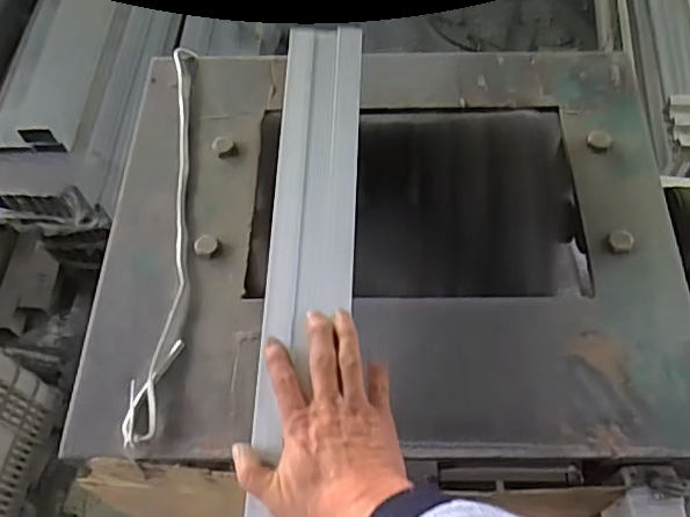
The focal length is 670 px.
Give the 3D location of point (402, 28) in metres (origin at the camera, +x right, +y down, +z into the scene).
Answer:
(0.177, -0.702, 2.037)

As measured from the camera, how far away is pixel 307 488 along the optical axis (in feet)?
1.647

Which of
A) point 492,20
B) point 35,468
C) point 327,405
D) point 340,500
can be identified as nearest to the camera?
point 340,500

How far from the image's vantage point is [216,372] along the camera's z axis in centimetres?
65.8

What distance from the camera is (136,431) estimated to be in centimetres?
62.5

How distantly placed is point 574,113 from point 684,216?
7.08 inches

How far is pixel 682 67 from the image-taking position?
74.79 inches

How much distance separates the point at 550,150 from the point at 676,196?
188 mm

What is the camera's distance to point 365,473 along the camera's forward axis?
499 mm

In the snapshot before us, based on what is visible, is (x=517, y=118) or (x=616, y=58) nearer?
(x=517, y=118)

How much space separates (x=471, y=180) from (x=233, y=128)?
0.999 feet

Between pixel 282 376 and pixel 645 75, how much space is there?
1.845 metres

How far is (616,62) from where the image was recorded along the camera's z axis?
86.4cm

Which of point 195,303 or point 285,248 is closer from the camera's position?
point 285,248

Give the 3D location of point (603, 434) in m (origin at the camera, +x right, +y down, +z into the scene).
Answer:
(0.239, 0.163, 0.612)

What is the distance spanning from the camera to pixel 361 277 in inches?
27.04

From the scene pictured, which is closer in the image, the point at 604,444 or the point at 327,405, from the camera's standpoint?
the point at 327,405

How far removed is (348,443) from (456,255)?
250 millimetres

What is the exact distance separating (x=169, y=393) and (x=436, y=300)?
28.0cm

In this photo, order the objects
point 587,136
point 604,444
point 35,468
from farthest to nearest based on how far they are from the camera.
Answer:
point 35,468 > point 587,136 > point 604,444

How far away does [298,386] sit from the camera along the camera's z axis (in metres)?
0.558

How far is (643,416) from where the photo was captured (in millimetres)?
614

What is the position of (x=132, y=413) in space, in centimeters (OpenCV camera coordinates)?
(-19.8, 14.5, 63.4)
